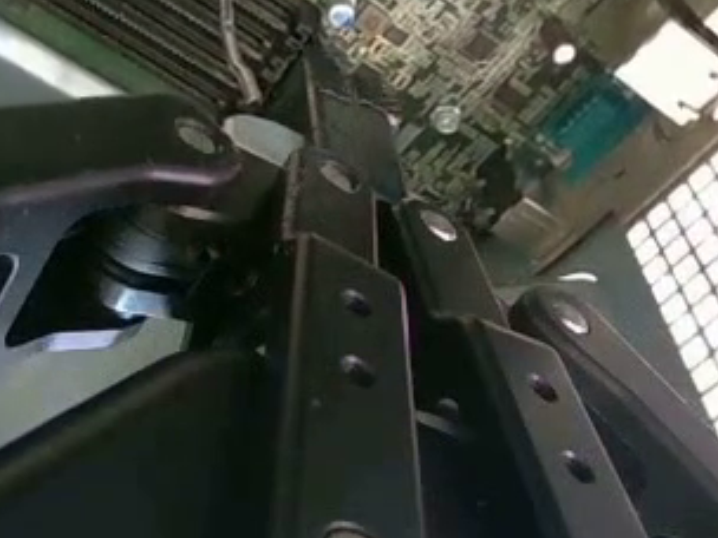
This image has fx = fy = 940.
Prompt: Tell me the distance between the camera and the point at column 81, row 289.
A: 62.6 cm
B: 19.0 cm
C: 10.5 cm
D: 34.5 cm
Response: C: 10.5 cm

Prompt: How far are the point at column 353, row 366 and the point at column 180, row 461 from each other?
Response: 1.8 cm

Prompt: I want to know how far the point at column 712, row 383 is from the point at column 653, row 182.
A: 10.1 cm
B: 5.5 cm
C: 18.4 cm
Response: B: 5.5 cm

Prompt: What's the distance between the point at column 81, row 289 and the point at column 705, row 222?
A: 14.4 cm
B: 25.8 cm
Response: A: 14.4 cm

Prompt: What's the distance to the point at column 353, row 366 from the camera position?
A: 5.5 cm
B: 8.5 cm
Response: B: 8.5 cm

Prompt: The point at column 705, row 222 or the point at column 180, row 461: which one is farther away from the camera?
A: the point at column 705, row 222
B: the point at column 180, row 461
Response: A: the point at column 705, row 222

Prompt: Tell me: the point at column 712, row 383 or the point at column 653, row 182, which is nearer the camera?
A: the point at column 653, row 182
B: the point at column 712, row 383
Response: B: the point at column 712, row 383

